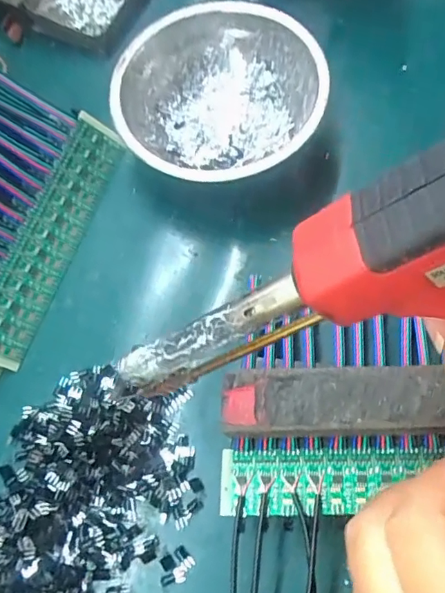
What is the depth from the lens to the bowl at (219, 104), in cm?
31.5
